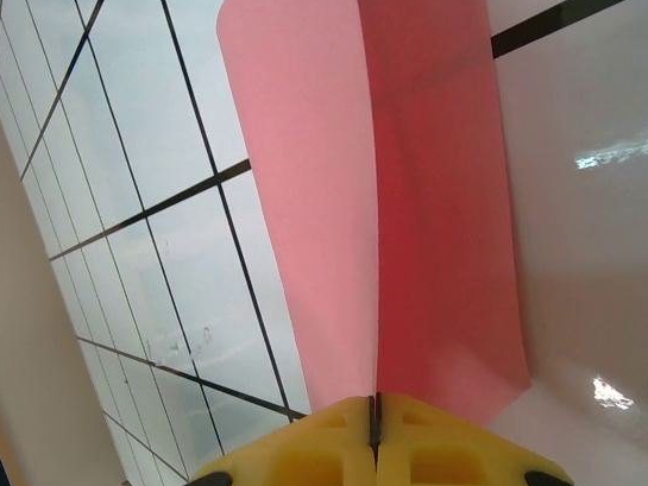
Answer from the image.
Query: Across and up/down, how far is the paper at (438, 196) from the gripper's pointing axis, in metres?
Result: Right 0.013 m; up 0.038 m
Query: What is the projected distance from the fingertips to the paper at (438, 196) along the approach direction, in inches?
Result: Approx. 1.0 in
